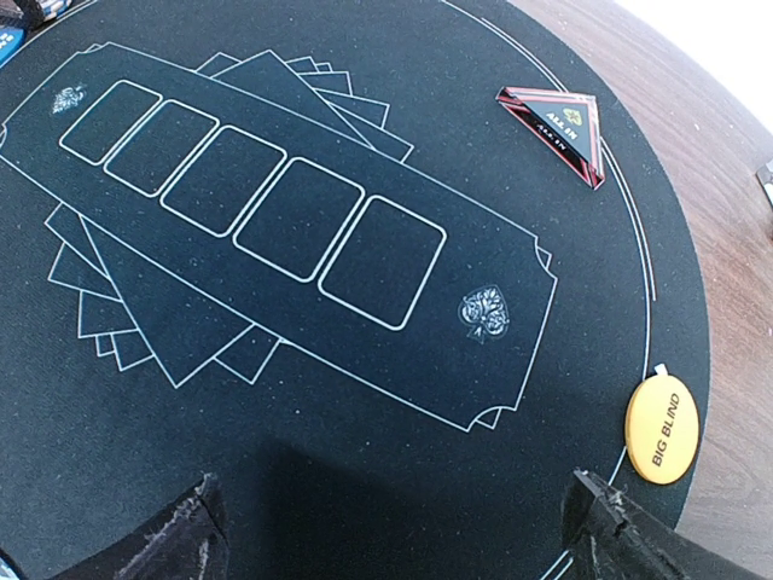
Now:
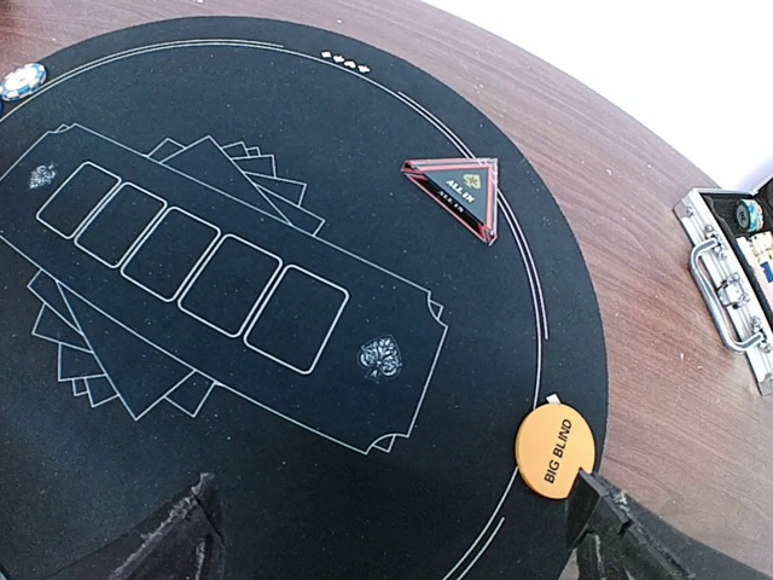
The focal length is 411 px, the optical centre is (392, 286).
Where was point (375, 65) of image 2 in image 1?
out of view
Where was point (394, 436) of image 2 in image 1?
[500, 410]
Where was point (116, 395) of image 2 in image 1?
[151, 356]
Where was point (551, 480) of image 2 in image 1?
[658, 463]
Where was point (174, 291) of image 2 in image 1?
[228, 225]
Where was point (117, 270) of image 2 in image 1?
[156, 199]
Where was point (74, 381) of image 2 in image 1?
[98, 338]
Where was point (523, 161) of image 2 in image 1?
[617, 103]
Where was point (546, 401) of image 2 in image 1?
[655, 372]
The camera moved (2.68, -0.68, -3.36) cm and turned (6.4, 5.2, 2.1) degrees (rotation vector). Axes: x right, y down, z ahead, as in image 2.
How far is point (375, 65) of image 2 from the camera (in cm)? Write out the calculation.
In image 1: out of view, so can't triangulate
Estimated depth ≈ 29.2 cm
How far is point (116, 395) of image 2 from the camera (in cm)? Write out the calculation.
In image 1: (151, 356)
Lens distortion: too large to triangulate
Estimated depth ≈ 14.1 cm
